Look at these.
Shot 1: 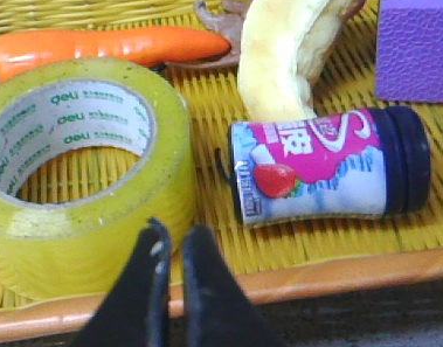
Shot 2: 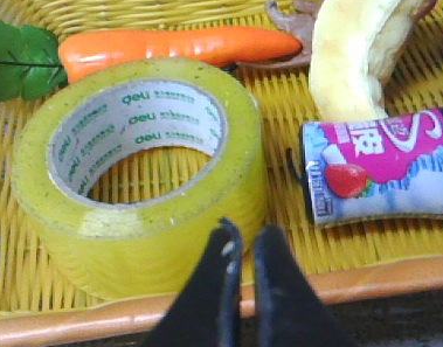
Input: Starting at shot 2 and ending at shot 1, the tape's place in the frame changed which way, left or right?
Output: left
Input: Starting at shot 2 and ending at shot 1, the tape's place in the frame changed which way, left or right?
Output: left
